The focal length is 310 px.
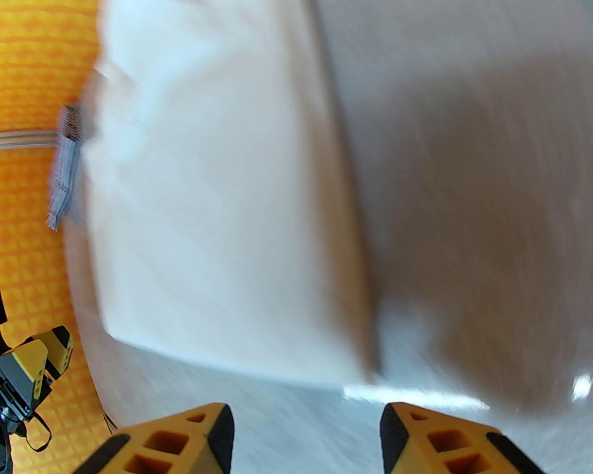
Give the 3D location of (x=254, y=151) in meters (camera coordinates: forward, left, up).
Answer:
(0.143, 0.021, 0.049)

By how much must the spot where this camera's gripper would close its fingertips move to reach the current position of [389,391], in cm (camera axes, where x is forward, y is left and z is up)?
(2.0, -3.4, -0.6)

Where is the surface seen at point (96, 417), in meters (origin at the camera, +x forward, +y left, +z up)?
(0.559, 0.507, -0.416)

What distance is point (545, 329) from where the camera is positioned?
0.07 m

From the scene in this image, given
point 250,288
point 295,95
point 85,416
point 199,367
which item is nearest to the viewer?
point 295,95

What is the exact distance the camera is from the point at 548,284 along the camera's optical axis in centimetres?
7.3

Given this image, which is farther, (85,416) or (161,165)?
(85,416)

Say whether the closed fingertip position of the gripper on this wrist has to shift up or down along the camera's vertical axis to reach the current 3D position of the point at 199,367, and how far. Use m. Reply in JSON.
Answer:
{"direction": "down", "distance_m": 0.029}

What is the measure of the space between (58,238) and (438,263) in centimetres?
78.7

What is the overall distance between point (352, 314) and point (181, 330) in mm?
133

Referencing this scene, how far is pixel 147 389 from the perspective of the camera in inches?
10.59

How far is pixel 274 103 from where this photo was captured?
0.13m

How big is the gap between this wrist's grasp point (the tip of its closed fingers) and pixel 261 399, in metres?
0.08

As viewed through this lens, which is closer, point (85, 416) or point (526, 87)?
point (526, 87)

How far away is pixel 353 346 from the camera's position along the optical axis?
119mm

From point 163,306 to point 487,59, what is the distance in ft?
0.79

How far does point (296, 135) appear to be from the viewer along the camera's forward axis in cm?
12.8

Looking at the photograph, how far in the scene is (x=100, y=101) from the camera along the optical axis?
321 mm

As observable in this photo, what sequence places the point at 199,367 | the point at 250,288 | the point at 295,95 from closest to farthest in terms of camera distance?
the point at 295,95
the point at 250,288
the point at 199,367

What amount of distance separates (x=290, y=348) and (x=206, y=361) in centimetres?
7.6

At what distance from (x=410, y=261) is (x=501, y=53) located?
0.09 metres

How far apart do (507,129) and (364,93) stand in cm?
5.6

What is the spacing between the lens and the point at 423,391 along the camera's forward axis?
0.10 metres

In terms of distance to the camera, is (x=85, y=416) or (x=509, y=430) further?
(x=85, y=416)

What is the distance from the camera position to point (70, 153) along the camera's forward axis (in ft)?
1.35

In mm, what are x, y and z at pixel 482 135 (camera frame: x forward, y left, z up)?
(83, -61, 38)

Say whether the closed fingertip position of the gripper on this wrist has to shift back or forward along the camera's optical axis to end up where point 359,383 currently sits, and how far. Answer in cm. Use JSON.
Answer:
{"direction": "forward", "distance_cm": 2.9}
